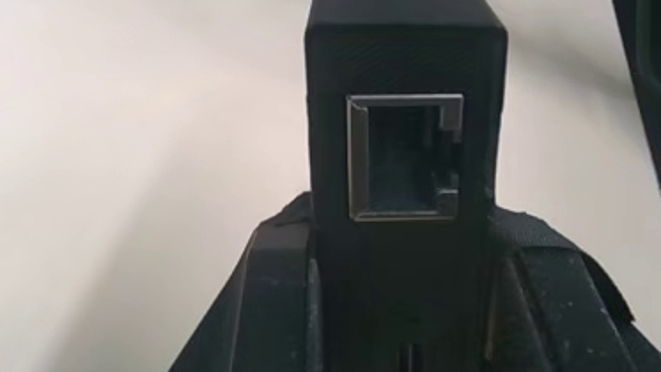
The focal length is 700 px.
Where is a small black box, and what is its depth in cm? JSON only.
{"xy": [404, 43], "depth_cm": 7.5}
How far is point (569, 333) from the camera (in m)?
0.065
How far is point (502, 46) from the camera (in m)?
0.076
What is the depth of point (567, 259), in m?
0.075
